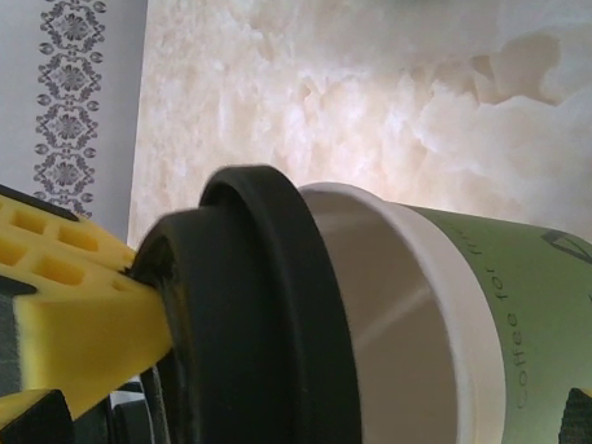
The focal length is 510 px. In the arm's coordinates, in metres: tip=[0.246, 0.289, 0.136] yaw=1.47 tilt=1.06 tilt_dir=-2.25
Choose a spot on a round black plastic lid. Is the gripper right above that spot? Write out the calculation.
Round black plastic lid: pixel (253, 398)
Going straight down, the gripper lands at: (318, 415)
Gap right in the image ≈ 0.010 m, ignoring height (the point only appears left of the landing spot because of the viewpoint)
Gap up in the image ≈ 0.009 m
Image right, in the arm's axes = (cos(yaw), sin(yaw)) = (cos(1.47), sin(1.47)) = (0.101, 0.995)
Image up, in the arm's axes = (-sin(yaw), cos(yaw)) = (-0.995, 0.101)
Move = gap right × image right + gap up × image up = 0.010 × (0.101, 0.995) + 0.009 × (-0.995, 0.101) = (-0.008, 0.011) m
Goal = tip + move = (0.246, 0.289) + (-0.008, 0.011) = (0.238, 0.300) m
Distance to move = √((-0.008)² + 0.011²) = 0.014 m
Lined up (within 0.02 m)? 0.014 < 0.02, so yes
